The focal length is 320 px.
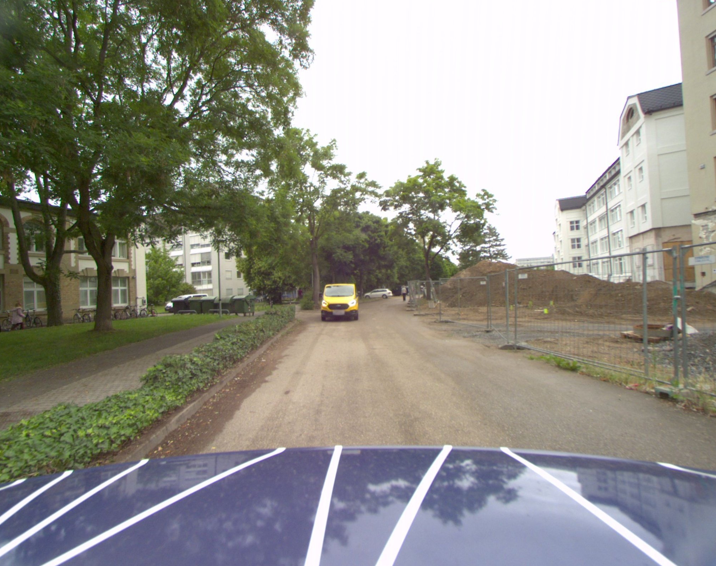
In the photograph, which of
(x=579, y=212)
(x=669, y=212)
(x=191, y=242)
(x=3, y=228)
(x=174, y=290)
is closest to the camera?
(x=3, y=228)

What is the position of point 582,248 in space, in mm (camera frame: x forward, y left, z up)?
(72980, -48185, 7436)

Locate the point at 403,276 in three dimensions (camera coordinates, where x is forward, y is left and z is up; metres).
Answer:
(72.75, -9.83, 1.41)

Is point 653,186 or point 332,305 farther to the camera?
point 653,186

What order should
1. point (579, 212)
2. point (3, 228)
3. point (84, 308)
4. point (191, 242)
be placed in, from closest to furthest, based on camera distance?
point (3, 228), point (84, 308), point (191, 242), point (579, 212)

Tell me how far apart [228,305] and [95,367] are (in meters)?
15.1

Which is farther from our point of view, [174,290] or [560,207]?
[560,207]

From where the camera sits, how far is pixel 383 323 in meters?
16.5

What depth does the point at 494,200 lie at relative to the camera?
24662 mm

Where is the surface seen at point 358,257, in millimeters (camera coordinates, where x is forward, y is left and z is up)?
(30601, 119, 2440)

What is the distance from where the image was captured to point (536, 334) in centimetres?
1185

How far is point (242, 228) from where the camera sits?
8.37 metres

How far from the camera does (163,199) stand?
600 centimetres

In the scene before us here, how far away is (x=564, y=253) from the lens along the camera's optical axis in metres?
75.7

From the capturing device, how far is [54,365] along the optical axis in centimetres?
700

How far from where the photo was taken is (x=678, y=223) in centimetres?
3209

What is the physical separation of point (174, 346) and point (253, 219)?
4.76 meters

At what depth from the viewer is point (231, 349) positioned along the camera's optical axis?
6.72 metres

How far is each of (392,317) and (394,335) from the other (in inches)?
287

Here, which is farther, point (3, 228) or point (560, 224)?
point (560, 224)

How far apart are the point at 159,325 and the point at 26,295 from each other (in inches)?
452

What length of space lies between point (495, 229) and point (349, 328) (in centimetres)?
7672

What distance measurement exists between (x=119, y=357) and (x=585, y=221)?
84.9m
